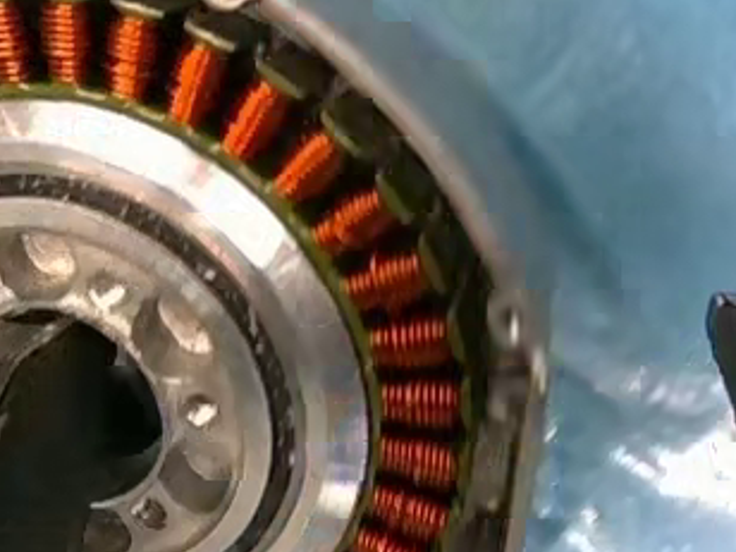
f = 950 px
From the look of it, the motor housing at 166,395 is 9.4 cm from the camera.
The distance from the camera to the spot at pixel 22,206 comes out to 9.0 cm.
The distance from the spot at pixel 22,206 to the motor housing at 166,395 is 2.4 cm.
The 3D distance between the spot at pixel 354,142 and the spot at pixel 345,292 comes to 1.4 cm.
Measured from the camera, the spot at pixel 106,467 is 9.8 cm away.
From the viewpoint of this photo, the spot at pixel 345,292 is 9.0 cm away.
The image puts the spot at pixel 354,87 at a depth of 8.9 cm.
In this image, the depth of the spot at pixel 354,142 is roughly 8.7 cm.
